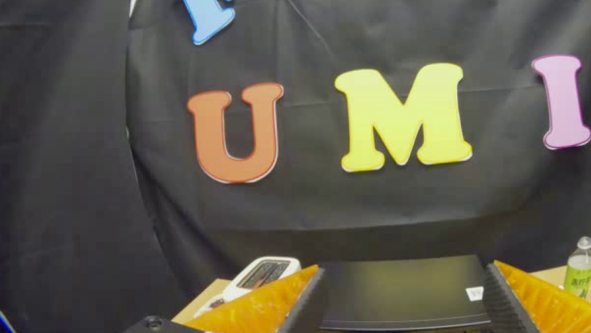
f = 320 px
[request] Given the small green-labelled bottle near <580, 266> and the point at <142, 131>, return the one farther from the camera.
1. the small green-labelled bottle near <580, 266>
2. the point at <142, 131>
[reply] 2
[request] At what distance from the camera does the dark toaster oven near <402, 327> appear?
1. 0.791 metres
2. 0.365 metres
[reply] 2
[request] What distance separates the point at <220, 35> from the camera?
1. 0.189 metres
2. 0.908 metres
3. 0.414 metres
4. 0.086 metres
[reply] 2
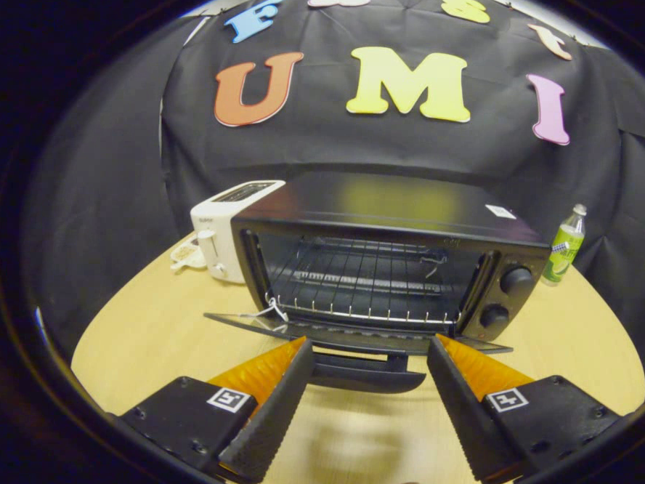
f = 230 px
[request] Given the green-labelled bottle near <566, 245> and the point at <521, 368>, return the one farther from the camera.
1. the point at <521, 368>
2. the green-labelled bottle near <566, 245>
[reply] 2
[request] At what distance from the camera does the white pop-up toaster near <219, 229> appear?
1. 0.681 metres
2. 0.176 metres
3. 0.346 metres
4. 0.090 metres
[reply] 3
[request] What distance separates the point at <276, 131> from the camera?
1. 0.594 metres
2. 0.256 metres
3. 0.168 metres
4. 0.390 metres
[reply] 1
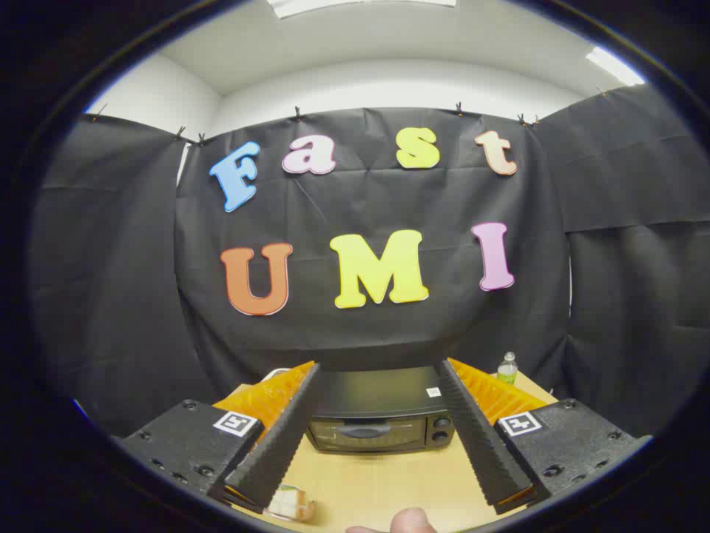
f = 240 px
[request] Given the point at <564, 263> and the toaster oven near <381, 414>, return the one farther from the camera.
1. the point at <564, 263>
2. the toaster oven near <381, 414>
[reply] 1
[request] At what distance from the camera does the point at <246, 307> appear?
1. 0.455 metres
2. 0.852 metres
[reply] 2
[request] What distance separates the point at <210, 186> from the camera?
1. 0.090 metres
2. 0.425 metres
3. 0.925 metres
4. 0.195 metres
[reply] 3
